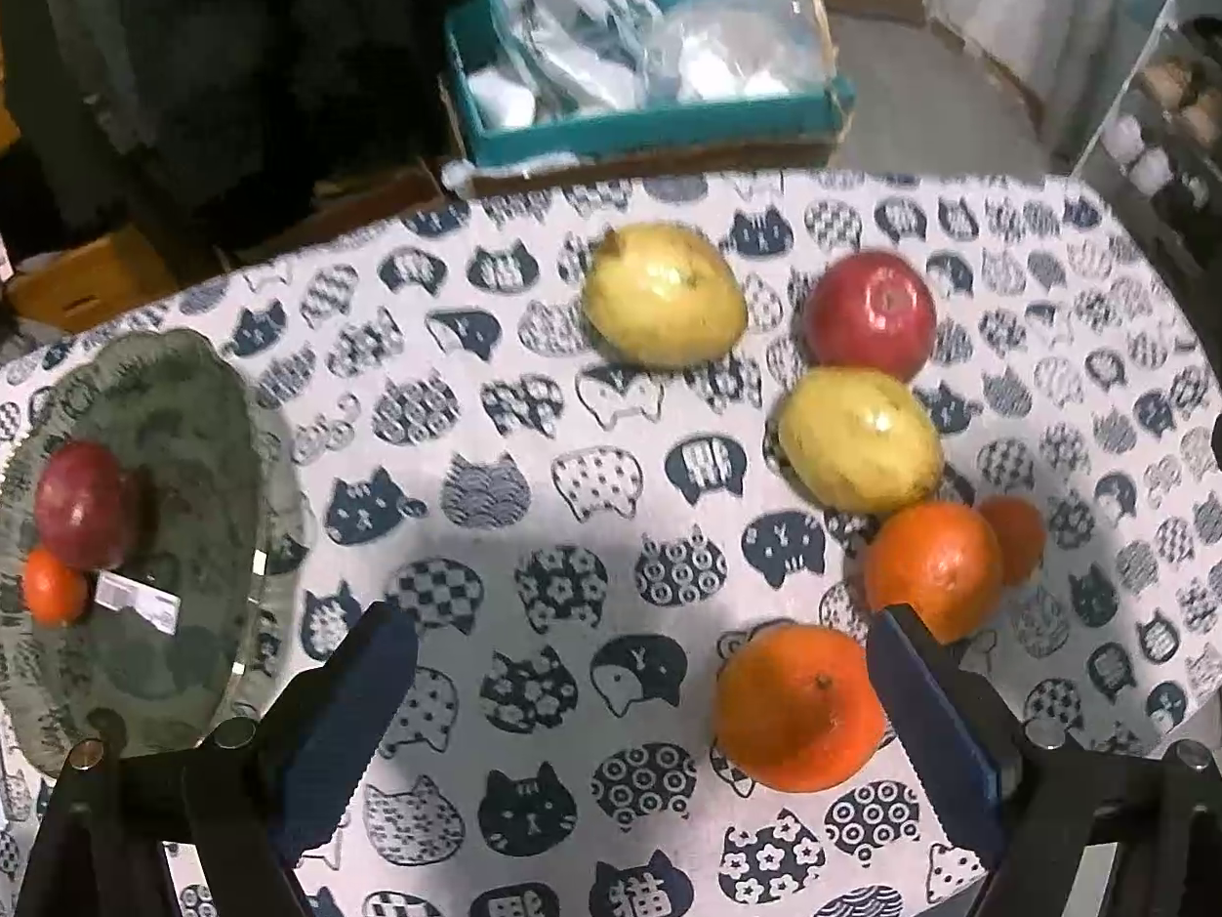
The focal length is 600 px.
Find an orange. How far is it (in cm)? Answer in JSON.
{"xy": [796, 709], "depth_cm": 18.3}
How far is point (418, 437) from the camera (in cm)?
25.7
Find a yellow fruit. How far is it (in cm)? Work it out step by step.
Location: (661, 294)
Edge pixels: (605, 239), (721, 355)
Span in pixels = √((721 - 605)² + (355 - 239)²) = 164 px
Actual span ≈ 7.5 cm
Distance = focal length × actual span / span in pixels = 600 × 7.5 / 164 = 27.4 cm
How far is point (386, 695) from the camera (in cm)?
9.4
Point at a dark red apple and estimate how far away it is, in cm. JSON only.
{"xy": [873, 308], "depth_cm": 26.9}
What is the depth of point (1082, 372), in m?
0.328
